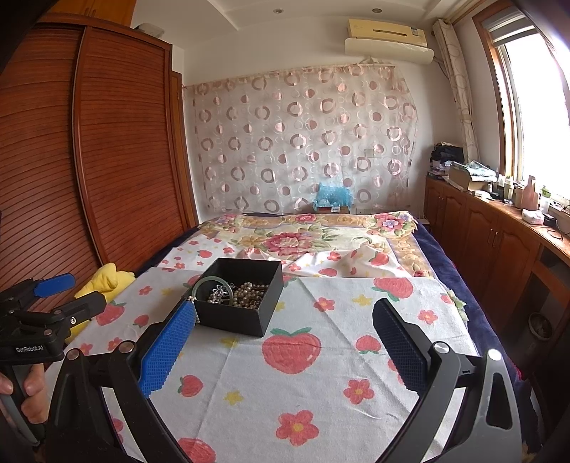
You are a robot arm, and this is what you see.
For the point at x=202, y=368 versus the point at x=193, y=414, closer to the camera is the point at x=193, y=414.
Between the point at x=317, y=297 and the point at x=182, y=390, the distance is 26.0 centimetres.
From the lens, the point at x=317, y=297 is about 36.4 centimetres away.
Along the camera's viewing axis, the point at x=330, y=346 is 26.5 centimetres out.
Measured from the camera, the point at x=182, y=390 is 20.5 centimetres away.
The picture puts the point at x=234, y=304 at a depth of 34.1 centimetres.
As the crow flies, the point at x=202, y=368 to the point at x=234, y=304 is 12.4 centimetres.
